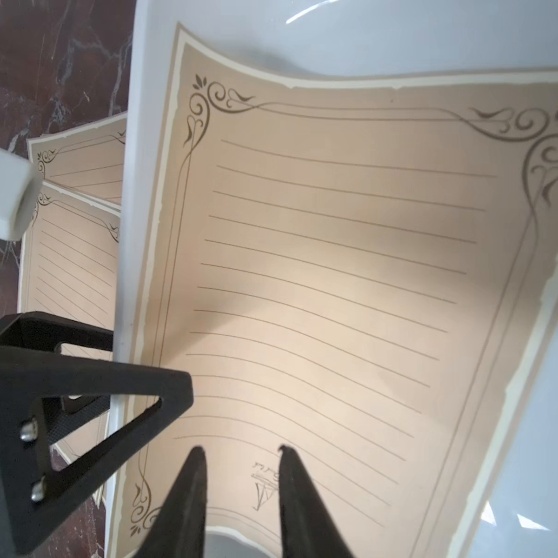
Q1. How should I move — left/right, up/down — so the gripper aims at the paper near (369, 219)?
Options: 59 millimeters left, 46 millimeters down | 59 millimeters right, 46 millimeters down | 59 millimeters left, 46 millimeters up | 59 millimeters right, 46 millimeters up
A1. 59 millimeters right, 46 millimeters up

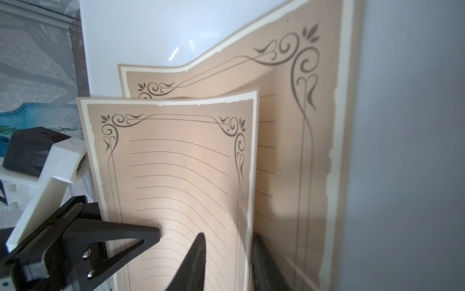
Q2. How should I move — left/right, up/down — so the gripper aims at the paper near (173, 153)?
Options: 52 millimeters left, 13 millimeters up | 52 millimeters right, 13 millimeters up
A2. 52 millimeters left, 13 millimeters up

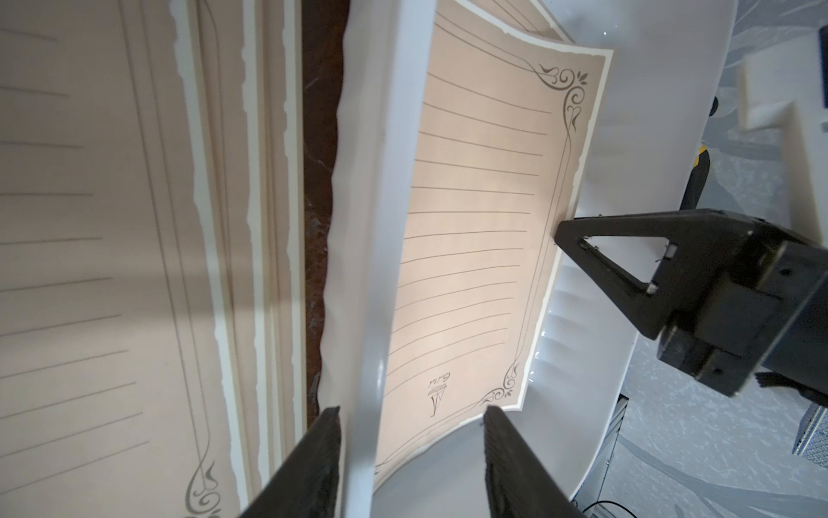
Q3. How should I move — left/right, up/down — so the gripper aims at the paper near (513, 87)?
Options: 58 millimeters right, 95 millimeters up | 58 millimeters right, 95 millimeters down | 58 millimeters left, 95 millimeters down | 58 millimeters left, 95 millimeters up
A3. 58 millimeters right, 95 millimeters up

